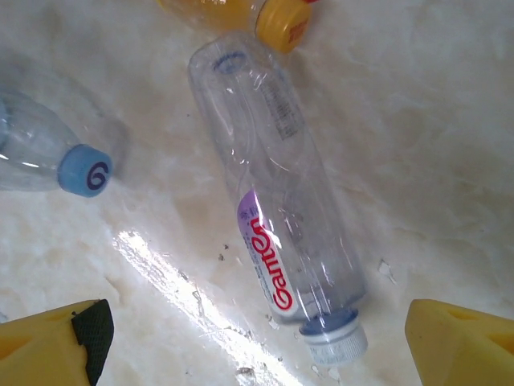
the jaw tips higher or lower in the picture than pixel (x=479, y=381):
Higher.
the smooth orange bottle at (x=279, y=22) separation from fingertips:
15.2 cm.
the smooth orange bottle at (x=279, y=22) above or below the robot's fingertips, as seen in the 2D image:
Above.
